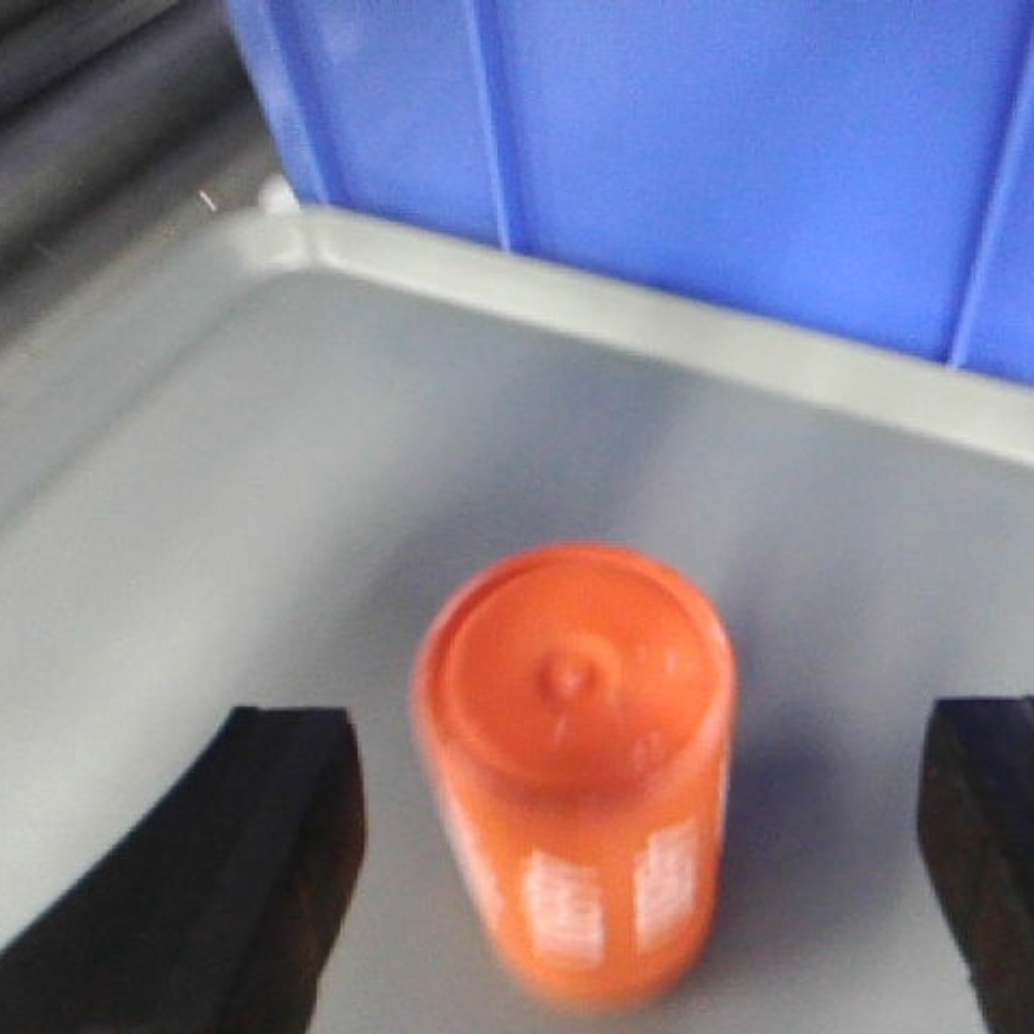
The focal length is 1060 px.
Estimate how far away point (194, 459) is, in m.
0.293
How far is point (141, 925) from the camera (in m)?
0.074
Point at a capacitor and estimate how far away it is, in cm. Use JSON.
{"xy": [578, 755], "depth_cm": 14.9}
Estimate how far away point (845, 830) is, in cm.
21.5
